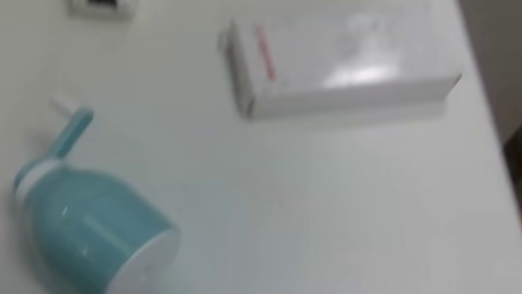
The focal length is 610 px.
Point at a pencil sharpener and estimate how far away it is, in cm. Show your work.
Position in the image: (89, 232)
Opposite edges: (30, 246), (121, 179)
Size in pixels = sqrt((121 - 30)**2 + (246 - 179)**2) = 113 px
Actual size ~ 5.8 cm
Depth = focal length * actual size / size in pixels = 610 * 5.8 / 113 = 31.3 cm
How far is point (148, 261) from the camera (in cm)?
30.9
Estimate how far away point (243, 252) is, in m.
0.394
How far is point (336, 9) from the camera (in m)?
0.506
